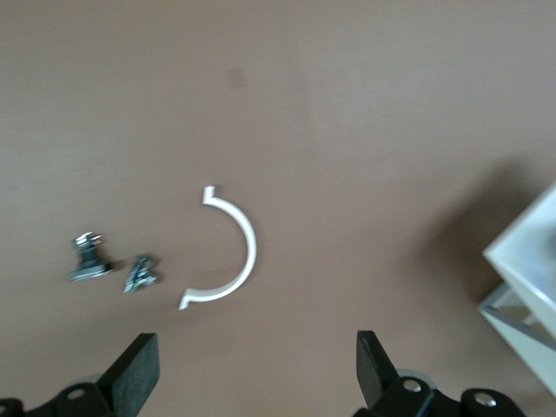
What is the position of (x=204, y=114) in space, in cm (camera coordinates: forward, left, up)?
(50.3, 11.4, 14.7)

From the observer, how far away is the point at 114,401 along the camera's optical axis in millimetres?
113

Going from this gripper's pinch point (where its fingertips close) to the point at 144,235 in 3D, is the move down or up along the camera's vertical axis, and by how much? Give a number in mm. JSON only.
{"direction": "up", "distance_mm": 26}

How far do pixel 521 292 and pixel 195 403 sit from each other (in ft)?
1.722

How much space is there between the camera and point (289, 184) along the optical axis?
532 millimetres

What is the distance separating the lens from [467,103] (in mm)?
545

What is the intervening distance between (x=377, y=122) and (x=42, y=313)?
0.604 m

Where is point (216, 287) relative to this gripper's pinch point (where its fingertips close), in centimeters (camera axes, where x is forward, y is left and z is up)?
(37.8, 9.3, -6.0)

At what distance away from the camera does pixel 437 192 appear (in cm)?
56.1

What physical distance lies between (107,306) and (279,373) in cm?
30.4

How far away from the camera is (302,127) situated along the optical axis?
52.1 cm

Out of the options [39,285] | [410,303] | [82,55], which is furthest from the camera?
[410,303]

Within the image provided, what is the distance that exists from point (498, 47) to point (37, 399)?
36.57 inches

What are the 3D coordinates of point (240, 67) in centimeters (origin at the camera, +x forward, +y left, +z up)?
(49.9, 6.0, 21.6)

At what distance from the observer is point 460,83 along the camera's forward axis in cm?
53.9

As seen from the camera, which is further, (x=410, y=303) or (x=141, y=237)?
(x=410, y=303)

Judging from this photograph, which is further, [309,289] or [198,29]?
[309,289]

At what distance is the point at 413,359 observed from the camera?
600 millimetres

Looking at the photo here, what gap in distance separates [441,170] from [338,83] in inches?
8.80

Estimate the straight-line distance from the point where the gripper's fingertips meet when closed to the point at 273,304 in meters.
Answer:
0.403

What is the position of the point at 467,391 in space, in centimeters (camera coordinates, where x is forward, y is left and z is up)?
(9.9, -5.6, -5.3)

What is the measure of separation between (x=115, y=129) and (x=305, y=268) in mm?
361

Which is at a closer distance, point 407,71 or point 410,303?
point 407,71

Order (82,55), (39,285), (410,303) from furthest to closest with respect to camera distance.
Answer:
(410,303) → (39,285) → (82,55)

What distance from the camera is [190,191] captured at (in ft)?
1.696

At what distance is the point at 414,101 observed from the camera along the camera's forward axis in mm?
535

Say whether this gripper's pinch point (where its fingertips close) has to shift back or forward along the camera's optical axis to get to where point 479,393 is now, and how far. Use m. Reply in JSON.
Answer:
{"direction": "back", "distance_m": 0.068}
